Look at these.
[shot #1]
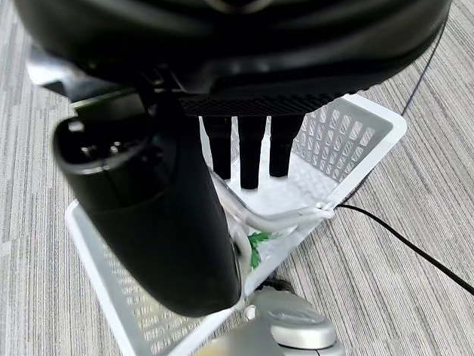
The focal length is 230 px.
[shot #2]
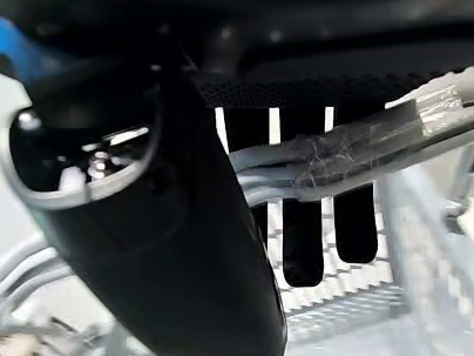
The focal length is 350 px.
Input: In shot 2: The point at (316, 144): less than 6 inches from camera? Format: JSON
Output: {"value": true}
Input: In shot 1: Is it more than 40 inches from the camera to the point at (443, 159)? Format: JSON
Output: {"value": false}
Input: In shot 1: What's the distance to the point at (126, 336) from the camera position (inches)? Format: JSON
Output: {"value_in": 11.5}
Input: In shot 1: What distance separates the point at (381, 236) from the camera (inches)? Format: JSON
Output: {"value_in": 22.3}
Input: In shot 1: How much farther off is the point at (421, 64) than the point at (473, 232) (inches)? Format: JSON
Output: {"value_in": 7.1}
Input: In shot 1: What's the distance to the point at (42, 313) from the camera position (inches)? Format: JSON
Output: {"value_in": 24.6}
